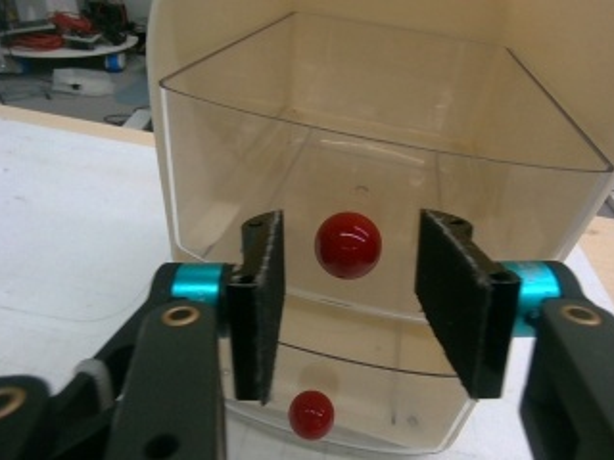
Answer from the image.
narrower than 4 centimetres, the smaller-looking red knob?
yep
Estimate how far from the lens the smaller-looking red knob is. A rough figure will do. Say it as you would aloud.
fifteen centimetres
